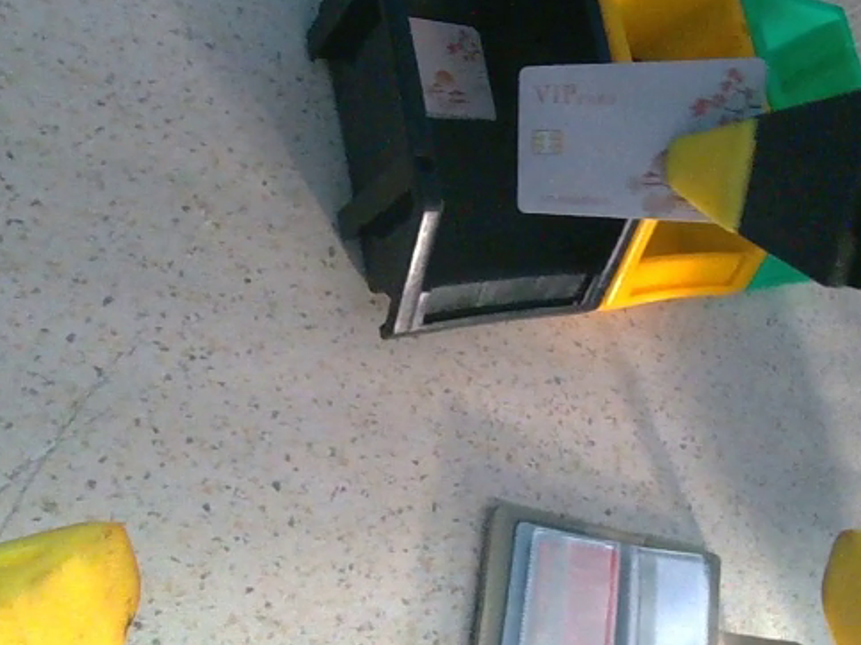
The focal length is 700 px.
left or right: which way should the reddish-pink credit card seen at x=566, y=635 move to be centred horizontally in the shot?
Left.

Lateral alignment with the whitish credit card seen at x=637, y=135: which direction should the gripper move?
Right.

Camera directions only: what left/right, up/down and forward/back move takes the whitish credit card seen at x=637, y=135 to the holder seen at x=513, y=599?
Left 1.5 in, down 7.6 in, forward 2.9 in.

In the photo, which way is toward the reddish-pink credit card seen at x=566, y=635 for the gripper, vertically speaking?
Down.

